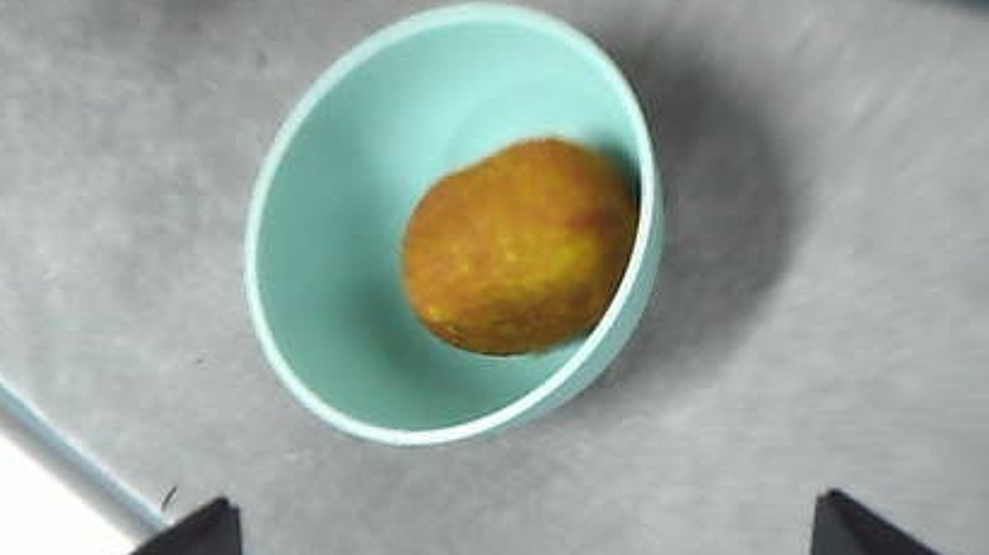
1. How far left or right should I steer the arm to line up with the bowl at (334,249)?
5.9 centimetres to the left, more or less.
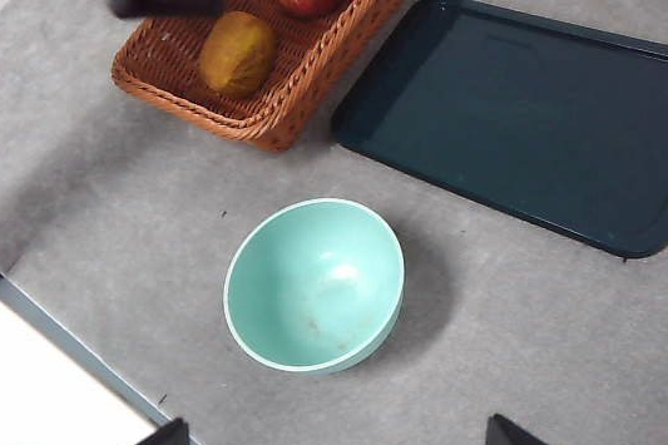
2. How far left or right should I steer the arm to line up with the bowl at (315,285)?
1.7 centimetres to the left, more or less.
